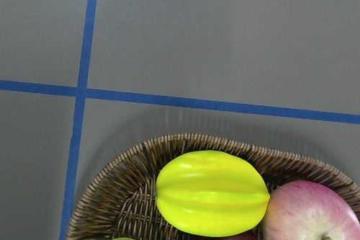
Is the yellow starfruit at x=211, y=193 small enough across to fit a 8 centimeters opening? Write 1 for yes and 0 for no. 0
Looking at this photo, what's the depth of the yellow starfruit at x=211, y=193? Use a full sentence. Seen from the camera, the yellow starfruit at x=211, y=193 lies at a depth of 29 centimeters.
